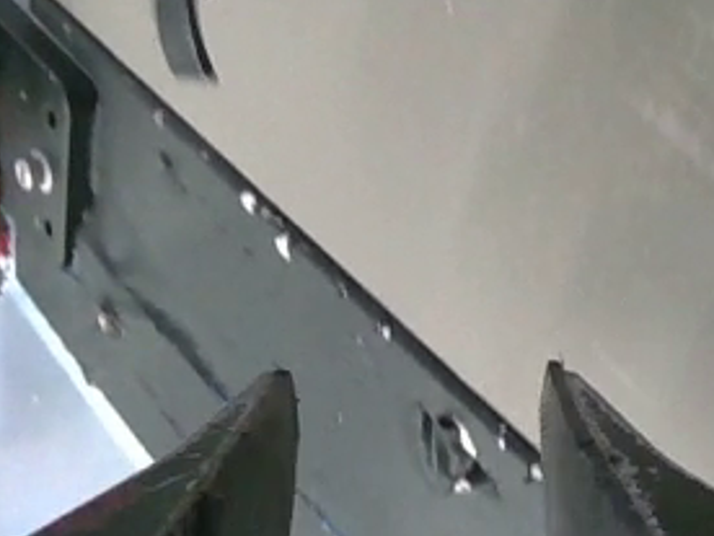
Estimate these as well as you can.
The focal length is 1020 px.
Between the point at (624, 324) and the point at (386, 405), the one closer to the camera is the point at (624, 324).
The z-distance from the camera to the point at (161, 81) is 11.0 in.
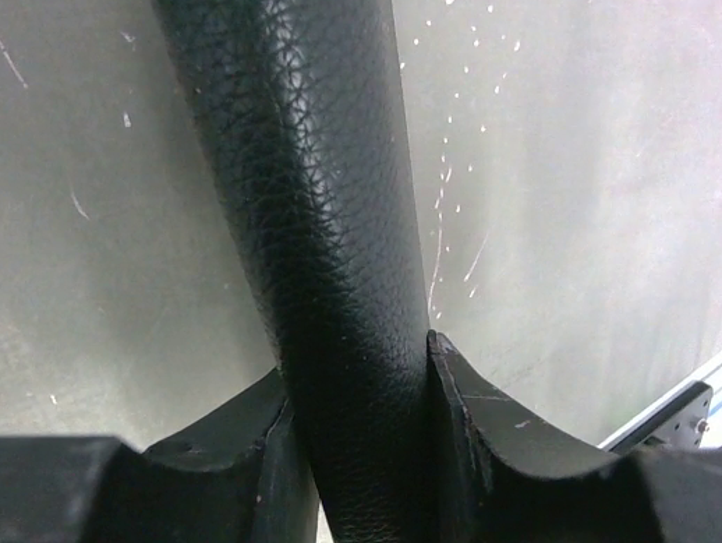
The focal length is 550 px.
Between the point at (244, 426) and the point at (495, 201), the one closer to the camera is the point at (244, 426).
The z-distance from the camera to the point at (215, 341) is 6.6 in.
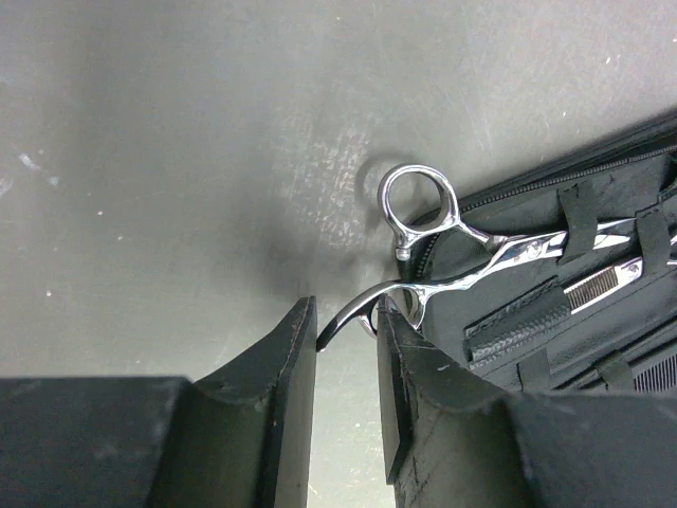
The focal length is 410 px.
Between the point at (389, 329) and the point at (634, 415), the one closer to the camera is the point at (634, 415).
The z-distance from the camera to the point at (416, 491) is 2.9 in.
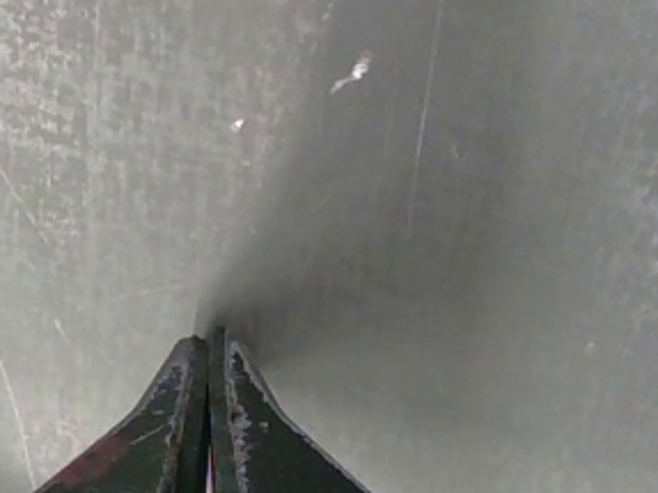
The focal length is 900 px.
Between the point at (51, 407) and the point at (363, 269), the one closer to the camera is the point at (363, 269).
The z-distance from the camera to the point at (262, 17) is 4.9 in.
